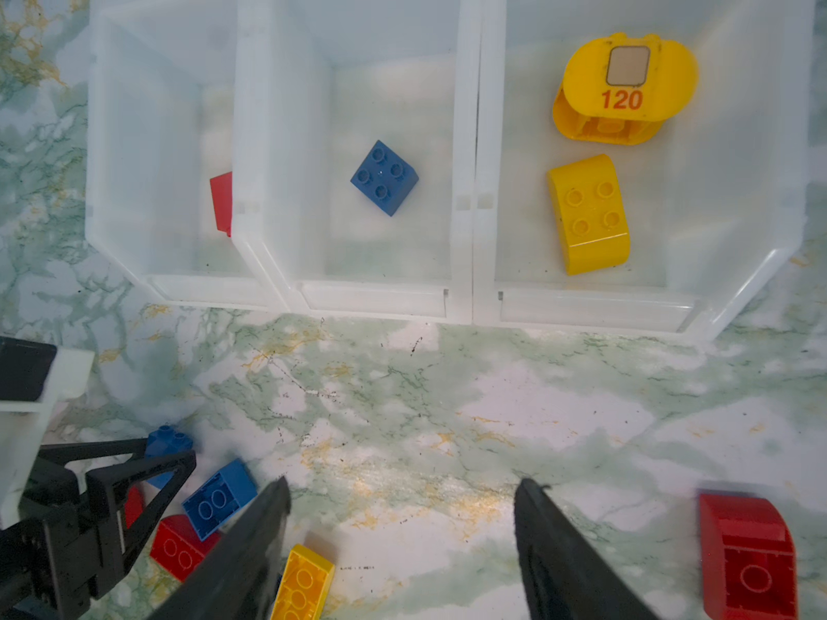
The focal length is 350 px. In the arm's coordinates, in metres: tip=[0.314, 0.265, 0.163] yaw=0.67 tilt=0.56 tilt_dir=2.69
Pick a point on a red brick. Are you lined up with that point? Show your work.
Red brick: pixel (221, 202)
Spot straight below the gripper: (451, 386)
Error right in the image ~ -0.172 m
Error up in the image ~ 0.127 m
Image right, in the arm's axes = (cos(yaw), sin(yaw)) = (cos(0.67), sin(0.67)) = (0.784, 0.621)
Image up, in the arm's axes = (-sin(yaw), cos(yaw)) = (-0.621, 0.784)
Move = error right * image right + error up * image up = -0.172 * (0.784, 0.621) + 0.127 * (-0.621, 0.784) = (-0.214, -0.007) m
Target = tip + move = (0.314, 0.265) + (-0.214, -0.007) = (0.100, 0.258) m
Length of the move = sqrt((-0.214)**2 + (-0.007)**2) = 0.214 m
Lined up (within 0.02 m)? 0.214 >= 0.02, so no
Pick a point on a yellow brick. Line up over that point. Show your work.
Yellow brick: pixel (588, 215)
Spot straight below the gripper: (451, 386)
Error right in the image ~ 0.080 m
Error up in the image ~ 0.100 m
Image right, in the arm's axes = (cos(yaw), sin(yaw)) = (cos(0.67), sin(0.67)) = (0.784, 0.621)
Image up, in the arm's axes = (-sin(yaw), cos(yaw)) = (-0.621, 0.784)
Move = error right * image right + error up * image up = 0.080 * (0.784, 0.621) + 0.100 * (-0.621, 0.784) = (0.001, 0.128) m
Target = tip + move = (0.314, 0.265) + (0.001, 0.128) = (0.315, 0.393) m
Length of the move = sqrt(0.001**2 + 0.128**2) = 0.128 m
Lined up before the move (within 0.02 m)? 0.128 >= 0.02, so no
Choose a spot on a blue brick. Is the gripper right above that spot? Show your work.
Blue brick: pixel (384, 177)
Spot straight below the gripper: (451, 386)
Error right in the image ~ -0.040 m
Error up in the image ~ 0.131 m
Image right, in the arm's axes = (cos(yaw), sin(yaw)) = (cos(0.67), sin(0.67)) = (0.784, 0.621)
Image up, in the arm's axes = (-sin(yaw), cos(yaw)) = (-0.621, 0.784)
Move = error right * image right + error up * image up = -0.040 * (0.784, 0.621) + 0.131 * (-0.621, 0.784) = (-0.113, 0.078) m
Target = tip + move = (0.314, 0.265) + (-0.113, 0.078) = (0.201, 0.343) m
Length of the move = sqrt((-0.113)**2 + 0.078**2) = 0.137 m
Lined up (within 0.02 m)? 0.137 >= 0.02, so no
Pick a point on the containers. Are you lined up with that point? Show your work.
Containers: pixel (465, 160)
Spot straight below the gripper: (451, 386)
Error right in the image ~ 0.016 m
Error up in the image ~ 0.112 m
Image right, in the arm's axes = (cos(yaw), sin(yaw)) = (cos(0.67), sin(0.67)) = (0.784, 0.621)
Image up, in the arm's axes = (-sin(yaw), cos(yaw)) = (-0.621, 0.784)
Move = error right * image right + error up * image up = 0.016 * (0.784, 0.621) + 0.112 * (-0.621, 0.784) = (-0.057, 0.098) m
Target = tip + move = (0.314, 0.265) + (-0.057, 0.098) = (0.257, 0.363) m
Length of the move = sqrt((-0.057)**2 + 0.098**2) = 0.113 m
Lined up (within 0.02 m)? 0.113 >= 0.02, so no
